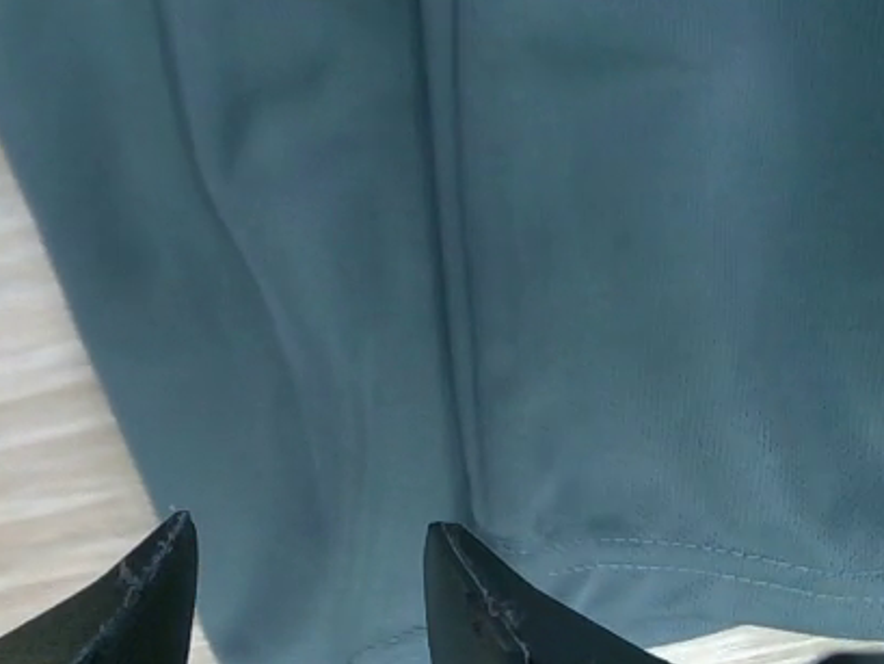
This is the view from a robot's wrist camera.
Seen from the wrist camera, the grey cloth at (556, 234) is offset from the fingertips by 0.048 m to the right.
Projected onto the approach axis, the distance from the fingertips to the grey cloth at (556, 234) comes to 0.057 m.
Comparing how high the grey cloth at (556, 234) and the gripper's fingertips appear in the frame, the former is higher.
